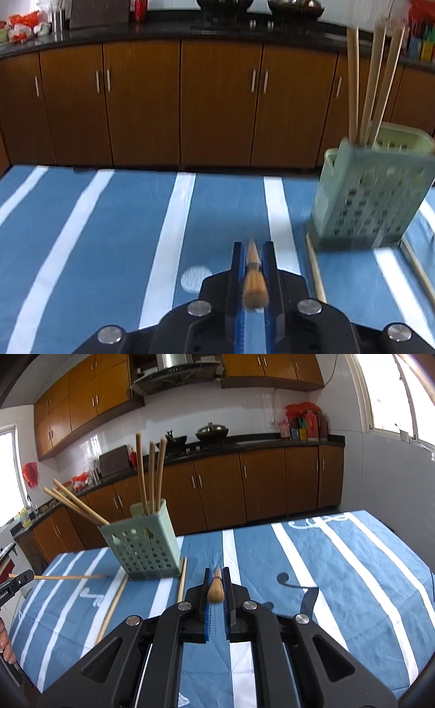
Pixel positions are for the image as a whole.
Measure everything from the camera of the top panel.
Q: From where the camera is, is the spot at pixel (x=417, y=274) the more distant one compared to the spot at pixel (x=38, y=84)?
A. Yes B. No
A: B.
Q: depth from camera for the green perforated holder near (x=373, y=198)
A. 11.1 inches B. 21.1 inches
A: A.
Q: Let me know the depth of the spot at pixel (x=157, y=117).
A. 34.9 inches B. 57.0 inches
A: B.
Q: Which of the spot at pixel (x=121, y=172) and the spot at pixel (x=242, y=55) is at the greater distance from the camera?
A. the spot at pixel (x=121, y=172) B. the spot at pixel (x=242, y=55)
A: B.
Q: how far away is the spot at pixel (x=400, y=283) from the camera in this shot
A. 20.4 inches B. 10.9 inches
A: B.
